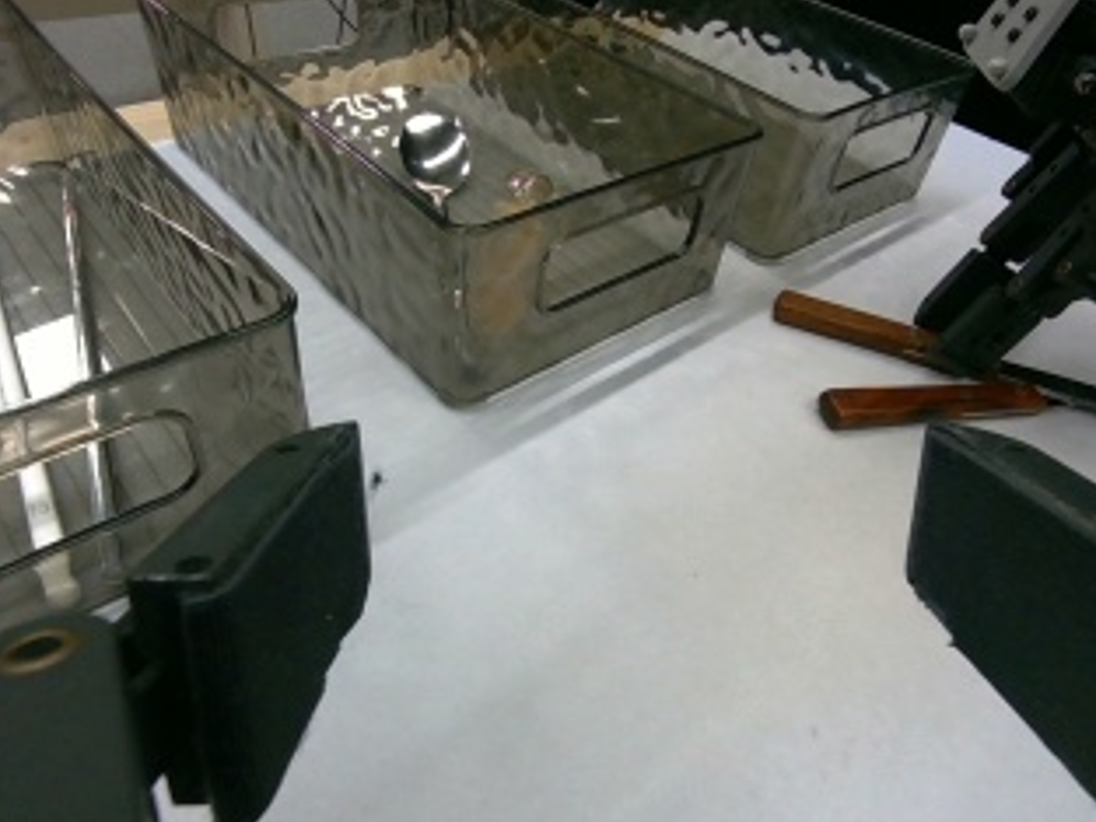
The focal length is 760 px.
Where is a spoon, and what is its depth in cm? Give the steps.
Location: (435, 141)
Edges: (407, 124), (464, 181)
Size in the image = sqrt((464 - 407)**2 + (181 - 124)**2) = 81 px
True size ~ 3.9 cm
Depth = focal length * true size / size in the image = 760 * 3.9 / 81 = 36.6 cm
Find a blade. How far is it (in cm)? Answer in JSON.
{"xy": [1090, 397], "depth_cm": 31.8}
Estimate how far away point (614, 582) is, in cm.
23.5
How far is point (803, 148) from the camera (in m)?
0.336
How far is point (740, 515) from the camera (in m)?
0.260
